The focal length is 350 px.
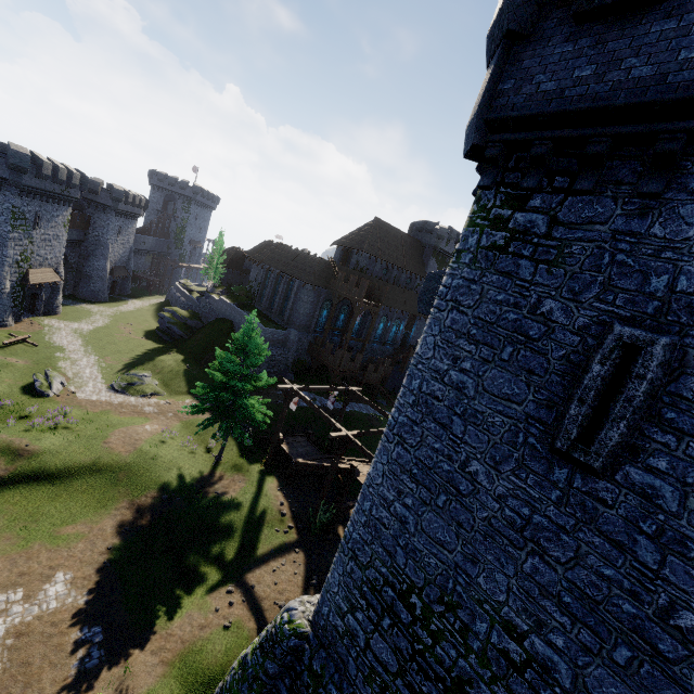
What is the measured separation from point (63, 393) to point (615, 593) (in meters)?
35.3

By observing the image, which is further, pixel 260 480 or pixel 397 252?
pixel 397 252

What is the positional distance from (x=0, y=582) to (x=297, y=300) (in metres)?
32.7

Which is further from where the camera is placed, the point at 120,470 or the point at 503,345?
the point at 120,470

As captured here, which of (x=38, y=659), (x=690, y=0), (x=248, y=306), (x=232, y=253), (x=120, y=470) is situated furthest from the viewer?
(x=232, y=253)

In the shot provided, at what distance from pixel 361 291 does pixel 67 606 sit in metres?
30.9

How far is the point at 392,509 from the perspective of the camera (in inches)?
345

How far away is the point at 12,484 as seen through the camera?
59.7 feet

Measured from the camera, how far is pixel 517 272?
23.5 feet

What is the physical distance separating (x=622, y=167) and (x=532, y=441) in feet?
16.8

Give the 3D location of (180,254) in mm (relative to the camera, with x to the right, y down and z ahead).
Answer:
(-37775, -21041, 78750)

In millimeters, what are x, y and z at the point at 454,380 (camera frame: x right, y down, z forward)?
(2461, 754, 7914)

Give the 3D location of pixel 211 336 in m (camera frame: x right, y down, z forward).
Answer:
(-16.71, -1.27, 42.94)

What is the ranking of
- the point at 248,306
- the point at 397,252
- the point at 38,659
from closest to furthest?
the point at 38,659 → the point at 248,306 → the point at 397,252

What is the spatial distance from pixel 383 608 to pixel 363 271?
4259 cm

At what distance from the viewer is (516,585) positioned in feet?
21.5

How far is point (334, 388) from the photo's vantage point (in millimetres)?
26828

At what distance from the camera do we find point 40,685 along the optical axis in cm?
1134

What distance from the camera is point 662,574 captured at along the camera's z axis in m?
5.18

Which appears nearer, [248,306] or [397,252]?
[248,306]

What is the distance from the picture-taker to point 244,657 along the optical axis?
1113cm

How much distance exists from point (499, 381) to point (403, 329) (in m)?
47.2

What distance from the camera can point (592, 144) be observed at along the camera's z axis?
6.13 meters
